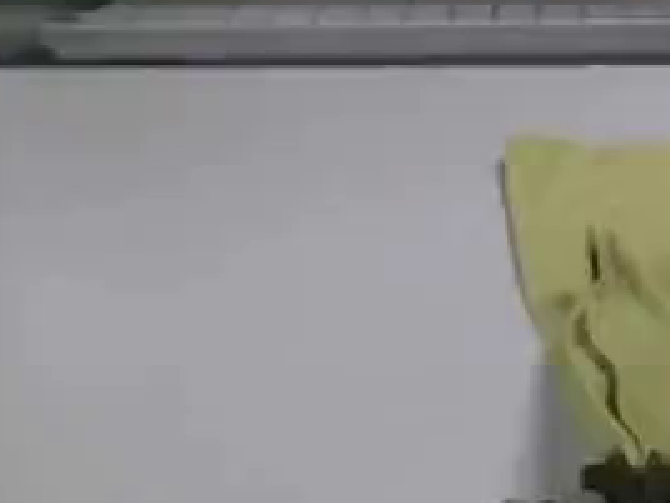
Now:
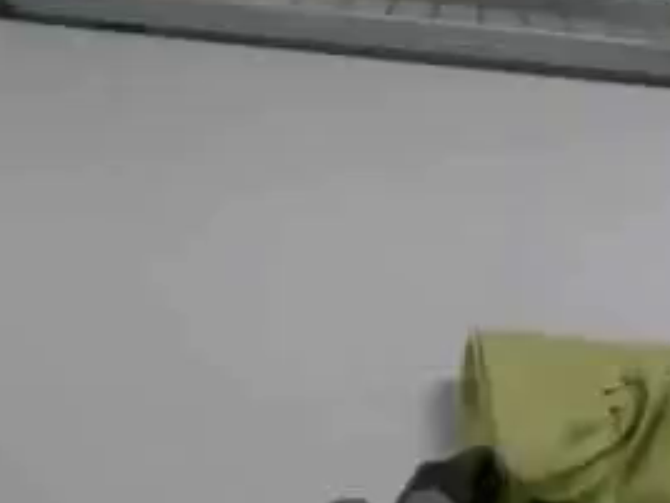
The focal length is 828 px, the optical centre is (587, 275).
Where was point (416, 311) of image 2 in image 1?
[446, 305]
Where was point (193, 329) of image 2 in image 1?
[241, 339]
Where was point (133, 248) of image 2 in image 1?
[181, 271]
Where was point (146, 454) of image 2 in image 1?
[208, 456]
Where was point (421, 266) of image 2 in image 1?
[449, 262]
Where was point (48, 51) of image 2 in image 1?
[87, 93]
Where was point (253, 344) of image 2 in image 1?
[297, 348]
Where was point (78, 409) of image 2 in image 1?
[144, 421]
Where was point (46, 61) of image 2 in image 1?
[86, 102]
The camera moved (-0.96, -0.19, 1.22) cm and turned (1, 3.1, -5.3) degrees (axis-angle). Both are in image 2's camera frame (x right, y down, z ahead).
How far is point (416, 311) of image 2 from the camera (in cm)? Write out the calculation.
Match in image 1: (446, 305)
Lens distortion: small
Without the rotation = (446, 305) rotated by (-1, -3.1, 5.3) degrees = (397, 304)
Disparity in x = 397 - 416 = -19 px
Pixels from centre = 397 - 587 = -190 px
Depth = (focal length * move right - pixels from centre * move ahead) / disparity = (828 * (-0.96) - (-190) * 1.22) / (-19) = (-794.88 - (-231.8)) / (-19) = -563.08 / (-19) = 29.6 cm
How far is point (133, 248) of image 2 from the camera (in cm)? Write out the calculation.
Match in image 1: (181, 271)
Lens distortion: small
Without the rotation = (181, 271) rotated by (-1, -3.1, 5.3) degrees = (126, 245)
Disparity in x = 126 - 133 = -7 px, too small to triangulate
Depth ≈ 30.8 cm
